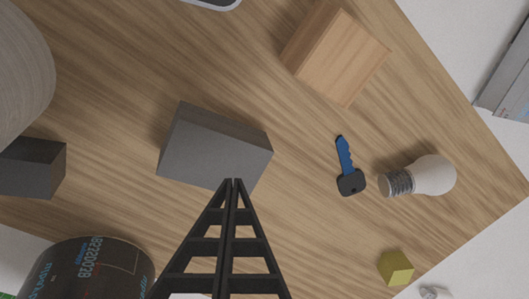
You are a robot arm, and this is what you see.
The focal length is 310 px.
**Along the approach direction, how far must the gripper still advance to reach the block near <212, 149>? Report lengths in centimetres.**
2.9 cm or so.

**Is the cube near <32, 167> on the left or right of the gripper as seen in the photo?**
Looks like left.

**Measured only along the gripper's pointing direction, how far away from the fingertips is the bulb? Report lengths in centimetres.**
Around 4.8 cm to go.

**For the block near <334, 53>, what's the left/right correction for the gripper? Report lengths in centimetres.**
Best guess: 4.2 cm right.

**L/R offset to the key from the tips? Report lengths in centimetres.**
Something like 6.8 cm right.

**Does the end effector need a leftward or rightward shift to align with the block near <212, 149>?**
From what I can see, left.

